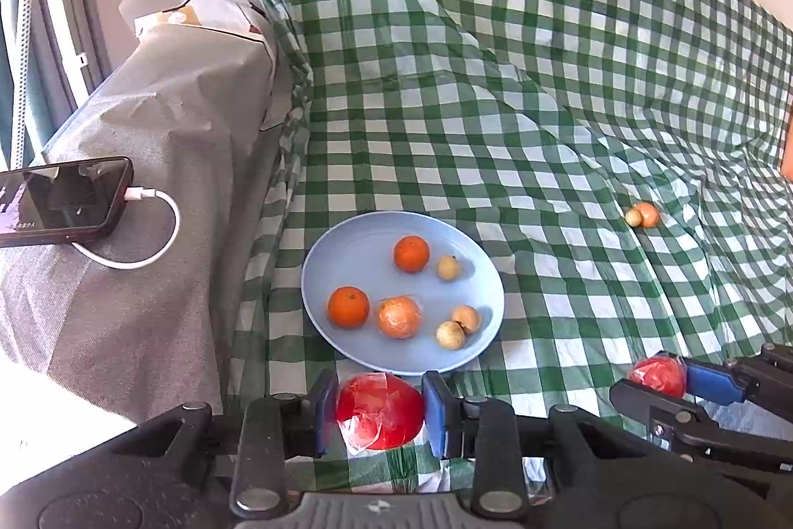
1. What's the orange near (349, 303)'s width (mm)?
37 millimeters.
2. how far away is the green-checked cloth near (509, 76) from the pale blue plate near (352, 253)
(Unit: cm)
41.5 centimeters.
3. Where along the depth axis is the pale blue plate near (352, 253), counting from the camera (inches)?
16.7 inches.
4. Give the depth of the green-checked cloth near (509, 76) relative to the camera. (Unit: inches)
23.0 inches.
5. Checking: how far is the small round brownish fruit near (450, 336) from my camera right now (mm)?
358 millimeters.
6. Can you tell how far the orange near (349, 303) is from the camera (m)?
0.361 meters.
